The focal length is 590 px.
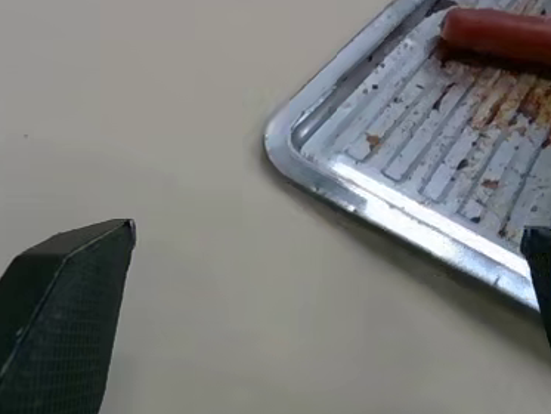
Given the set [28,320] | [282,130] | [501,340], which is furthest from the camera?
[282,130]

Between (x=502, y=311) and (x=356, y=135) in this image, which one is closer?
(x=502, y=311)

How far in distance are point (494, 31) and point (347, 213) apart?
104 mm

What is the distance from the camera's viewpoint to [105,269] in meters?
0.087

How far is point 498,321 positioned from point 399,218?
3.7 centimetres

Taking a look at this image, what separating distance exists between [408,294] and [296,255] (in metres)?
0.030

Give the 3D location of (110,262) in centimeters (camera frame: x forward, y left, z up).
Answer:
(9.0, 2.6, -0.9)

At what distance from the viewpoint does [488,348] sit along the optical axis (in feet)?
0.456

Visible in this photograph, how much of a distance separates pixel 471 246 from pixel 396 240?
0.022 meters

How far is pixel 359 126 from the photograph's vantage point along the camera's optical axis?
0.185 m

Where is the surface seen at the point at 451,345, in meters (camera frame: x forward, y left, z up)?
(0.138, -0.042, -0.033)

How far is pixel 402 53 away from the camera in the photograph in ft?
0.692

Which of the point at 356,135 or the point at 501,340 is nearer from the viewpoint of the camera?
the point at 501,340

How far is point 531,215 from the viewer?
0.548 feet

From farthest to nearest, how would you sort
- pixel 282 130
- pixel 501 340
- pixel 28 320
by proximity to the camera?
pixel 282 130
pixel 501 340
pixel 28 320

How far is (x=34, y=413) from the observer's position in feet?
0.209

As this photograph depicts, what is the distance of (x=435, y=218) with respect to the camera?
164 mm

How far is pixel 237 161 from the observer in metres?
0.167

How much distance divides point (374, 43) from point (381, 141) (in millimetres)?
53

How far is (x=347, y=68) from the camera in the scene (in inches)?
7.94

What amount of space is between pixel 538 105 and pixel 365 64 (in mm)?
63

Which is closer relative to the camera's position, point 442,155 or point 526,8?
point 442,155

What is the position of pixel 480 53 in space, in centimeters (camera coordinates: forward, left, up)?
(22.0, -7.9, 5.9)
